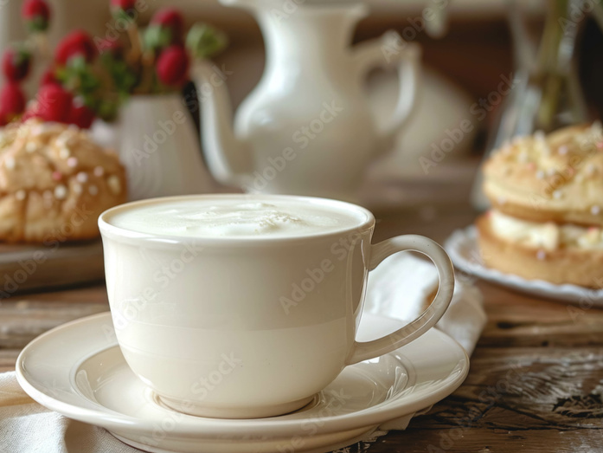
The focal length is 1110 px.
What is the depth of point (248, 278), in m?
0.348
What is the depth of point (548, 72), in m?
0.733
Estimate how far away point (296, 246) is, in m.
0.347
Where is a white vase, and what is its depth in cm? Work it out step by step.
Position in the image: (161, 148)
Edge pixels: (138, 96), (180, 194)
Apparent size = √((180 − 138)² + (194 − 96)²) = 107 px
Real size ≈ 6.6 cm
Depth = focal length × real size ÷ apparent size = 1110 × 6.6 ÷ 107 = 68.5 cm
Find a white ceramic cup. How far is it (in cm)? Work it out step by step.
Position in the image: (250, 309)
Edge pixels: (112, 317), (450, 296)
Apparent size = √((450 − 112)² + (317 − 296)²) = 339 px
Real size ≈ 10.9 cm
Depth = focal length × real size ÷ apparent size = 1110 × 10.9 ÷ 339 = 35.7 cm
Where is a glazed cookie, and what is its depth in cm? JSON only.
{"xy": [39, 182], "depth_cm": 58.3}
